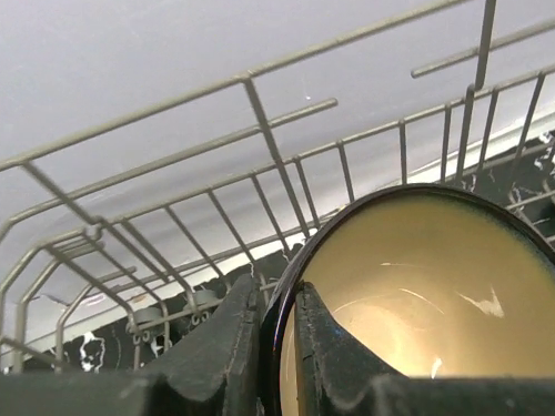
nearer to lens (point <220, 396> / point <195, 117>) ... Point <220, 396>.
viewer distance to point <73, 364> ... 43 cm.
point <517, 80> depth (from camera) ... 29 cm.
